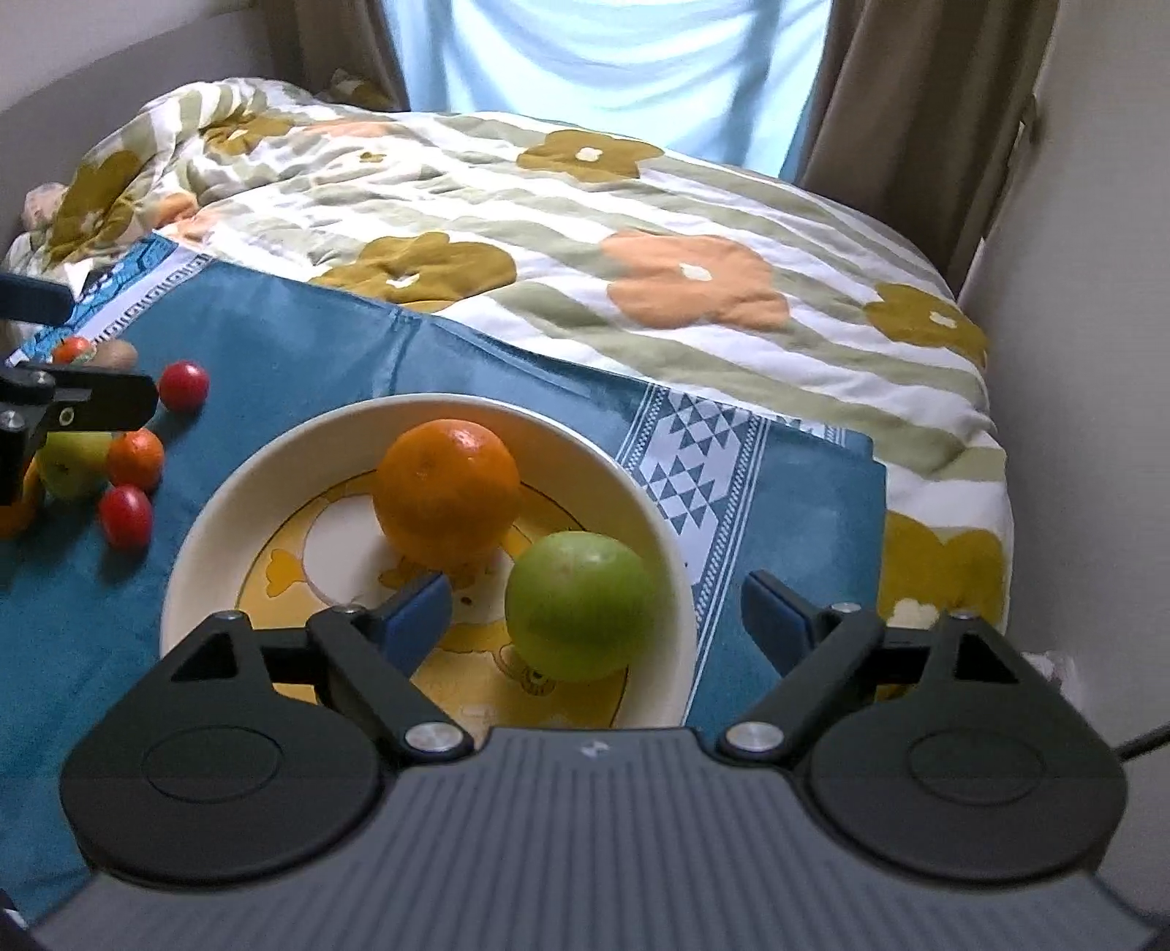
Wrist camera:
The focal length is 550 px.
- If a horizontal line sweeps down the photo from its top edge, which would it touch first, the green apple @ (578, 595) or the small red fruit @ (184, 384)?
- the small red fruit
- After rotating the image 180 degrees, would the green apple be shown higher than the small red fruit @ (184, 384)?
- yes
- Is pulling the small red fruit @ (184, 384) to the left in the photo a way to move it away from the orange @ (444, 493)?
- yes
- If you number the objects in this photo along a horizontal line so that the small red fruit @ (184, 384) gets a larger number than the green apple, do you start counting from the left or right?
- right
- If a robot cleared objects in order of distance from the camera, farthest first, would the green apple be cleared before the small red fruit @ (184, 384)?
- no
